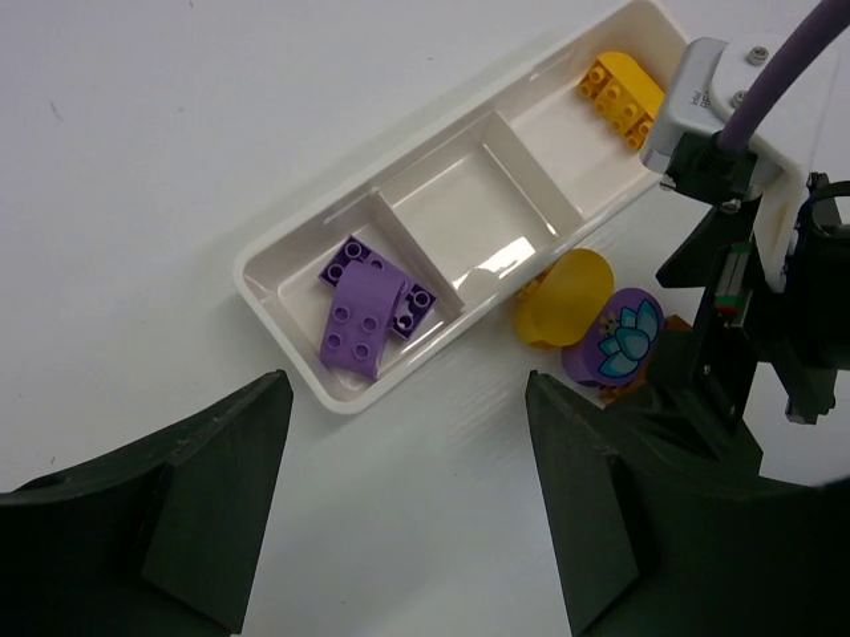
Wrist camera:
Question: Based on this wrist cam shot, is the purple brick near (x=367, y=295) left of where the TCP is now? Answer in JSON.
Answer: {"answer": true}

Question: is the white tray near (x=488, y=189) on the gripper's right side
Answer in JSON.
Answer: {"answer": true}

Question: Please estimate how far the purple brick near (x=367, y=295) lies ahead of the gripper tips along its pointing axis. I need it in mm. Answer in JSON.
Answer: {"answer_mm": 105}

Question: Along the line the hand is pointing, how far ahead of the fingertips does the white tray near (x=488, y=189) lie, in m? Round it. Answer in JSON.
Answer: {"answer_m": 0.20}

